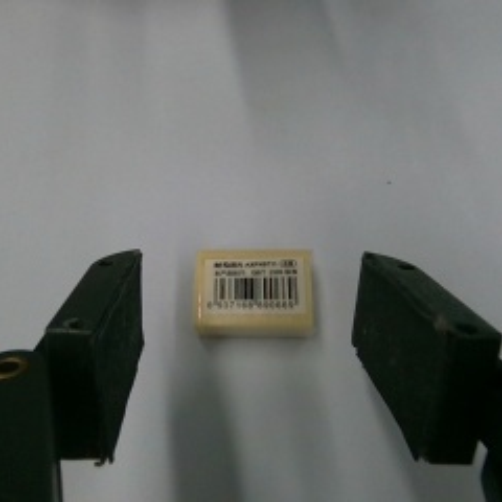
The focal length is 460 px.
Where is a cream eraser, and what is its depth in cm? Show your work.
Position in the image: (252, 298)
Opposite edges: (195, 292), (310, 292)
Size in the image = 310 - 195 = 115 px
Actual size ~ 3.1 cm
Distance from the camera = focal length * actual size / size in the image = 460 * 3.1 / 115 = 12.4 cm
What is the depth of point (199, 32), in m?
0.189
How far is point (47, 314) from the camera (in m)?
0.142
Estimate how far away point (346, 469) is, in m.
0.115
